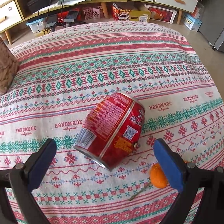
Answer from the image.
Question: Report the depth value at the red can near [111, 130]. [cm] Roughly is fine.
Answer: 13 cm

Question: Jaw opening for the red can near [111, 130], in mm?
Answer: 64 mm

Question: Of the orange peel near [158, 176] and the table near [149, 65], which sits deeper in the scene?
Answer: The table

